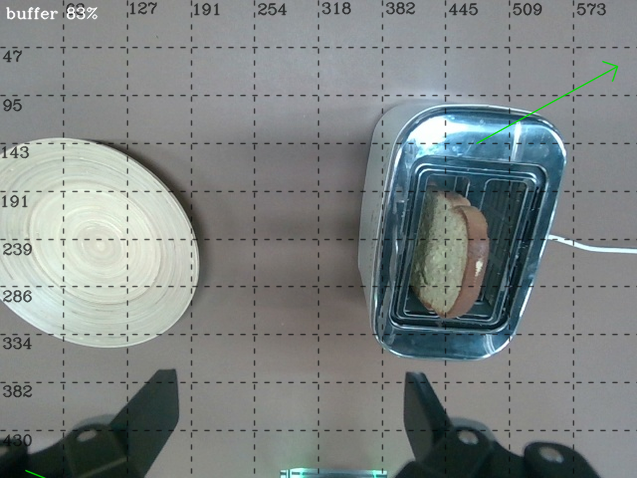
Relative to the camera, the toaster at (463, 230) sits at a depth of 307 millimeters.
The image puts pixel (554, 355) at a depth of 612 millimeters.
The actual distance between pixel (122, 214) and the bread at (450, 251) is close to 436 millimeters.
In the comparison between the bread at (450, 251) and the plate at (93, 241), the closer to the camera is the bread.
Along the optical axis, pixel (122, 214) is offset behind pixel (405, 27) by 74 millimeters.
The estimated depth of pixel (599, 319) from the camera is 589 millimeters.
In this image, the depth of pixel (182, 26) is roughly 456 millimeters.
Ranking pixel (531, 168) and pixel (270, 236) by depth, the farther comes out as pixel (270, 236).
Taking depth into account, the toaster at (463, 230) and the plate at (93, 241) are 499 millimeters apart.
